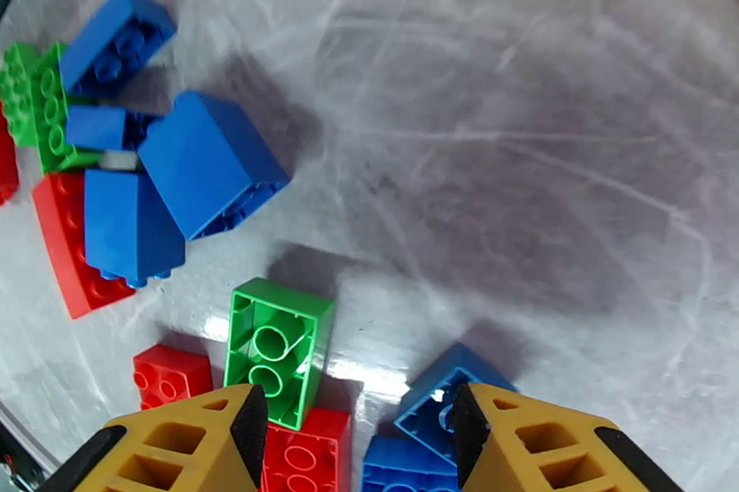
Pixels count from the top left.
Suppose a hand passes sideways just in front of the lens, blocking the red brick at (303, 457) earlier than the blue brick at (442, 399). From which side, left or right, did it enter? left
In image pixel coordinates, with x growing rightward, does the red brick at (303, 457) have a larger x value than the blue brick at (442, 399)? no
